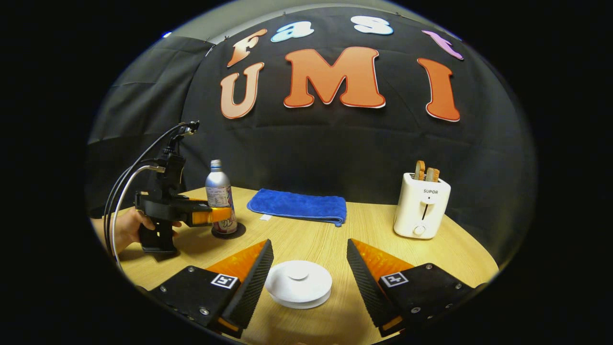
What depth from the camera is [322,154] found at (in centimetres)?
55.6

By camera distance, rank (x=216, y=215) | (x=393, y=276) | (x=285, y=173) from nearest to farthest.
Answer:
1. (x=393, y=276)
2. (x=216, y=215)
3. (x=285, y=173)

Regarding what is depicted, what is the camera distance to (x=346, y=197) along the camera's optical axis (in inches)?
22.84

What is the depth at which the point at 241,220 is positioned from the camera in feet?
1.35

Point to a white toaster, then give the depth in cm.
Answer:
(422, 206), 27.2 cm

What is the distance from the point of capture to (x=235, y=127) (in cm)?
64.7

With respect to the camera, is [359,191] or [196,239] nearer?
[196,239]

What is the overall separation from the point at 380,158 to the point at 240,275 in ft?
1.75

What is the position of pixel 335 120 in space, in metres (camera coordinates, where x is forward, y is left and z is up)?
(0.502, -0.099, 0.227)

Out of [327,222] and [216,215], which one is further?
[327,222]

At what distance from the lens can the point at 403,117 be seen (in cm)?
41.2

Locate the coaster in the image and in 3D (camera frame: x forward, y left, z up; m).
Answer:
(235, 234), at (0.328, 0.180, -0.164)

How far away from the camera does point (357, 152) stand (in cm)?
51.2

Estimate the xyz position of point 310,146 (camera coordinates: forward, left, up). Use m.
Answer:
(0.562, -0.011, 0.130)

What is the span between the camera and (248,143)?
2.121 ft

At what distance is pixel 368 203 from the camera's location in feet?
1.84

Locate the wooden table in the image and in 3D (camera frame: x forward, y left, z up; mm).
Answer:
[373,230], at (377, -186, -170)

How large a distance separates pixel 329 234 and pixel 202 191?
647mm

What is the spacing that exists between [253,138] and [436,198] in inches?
27.38

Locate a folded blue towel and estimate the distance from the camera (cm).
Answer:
(297, 206), 51.1 cm

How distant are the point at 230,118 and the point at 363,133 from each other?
62.4cm
